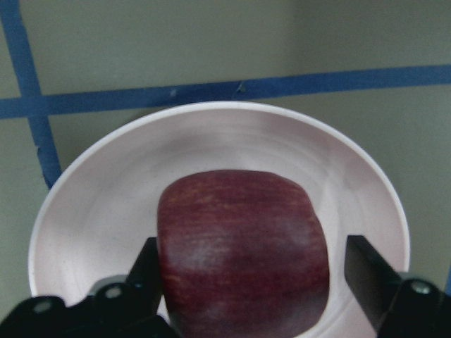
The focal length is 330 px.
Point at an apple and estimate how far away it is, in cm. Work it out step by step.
Position in the image: (243, 249)
Endpoints: (158, 253), (327, 253)
Size in the image = 327 - 158 = 169 px
Real size: about 6.3 cm
Distance from the camera = focal length * real size / size in the image = 330 * 6.3 / 169 = 12.3 cm
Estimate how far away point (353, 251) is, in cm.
14.4
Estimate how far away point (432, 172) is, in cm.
19.1
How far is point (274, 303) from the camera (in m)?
0.116
